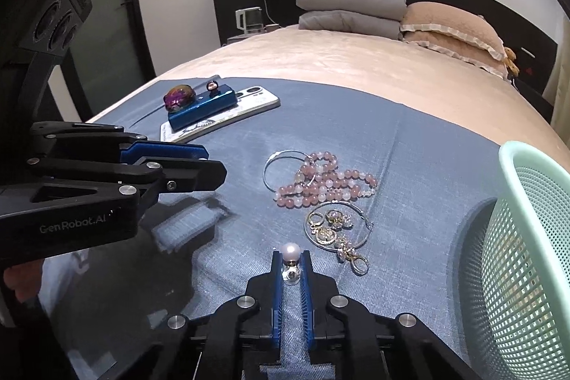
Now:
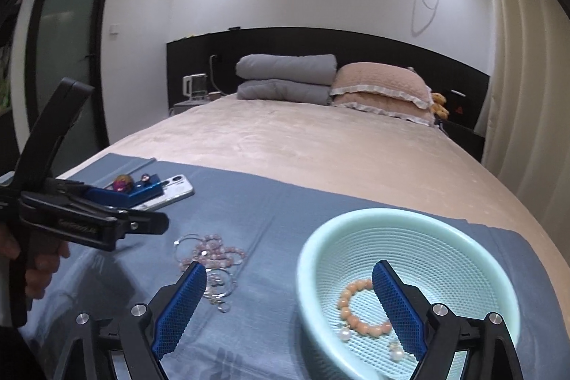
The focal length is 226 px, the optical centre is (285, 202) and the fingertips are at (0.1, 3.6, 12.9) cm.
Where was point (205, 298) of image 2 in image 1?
[329, 251]
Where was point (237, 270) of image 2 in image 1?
[368, 205]
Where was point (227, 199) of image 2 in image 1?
[329, 113]
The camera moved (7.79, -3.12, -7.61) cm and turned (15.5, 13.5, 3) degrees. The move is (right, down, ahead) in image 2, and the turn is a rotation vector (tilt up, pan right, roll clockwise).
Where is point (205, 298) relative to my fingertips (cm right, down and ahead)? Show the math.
In image 1: (329, 251)
Lens distortion: too large to triangulate
Depth by eye ~ 20.1 cm
Right of the camera ~ -8.0 cm
Down from the camera ~ 9.6 cm
Offset = (right, down, depth) - fingertips = (-8.0, 9.6, 20.1) - (0.1, 3.6, 12.9) = (-8.1, 6.0, 7.2) cm
Between the fingers? no
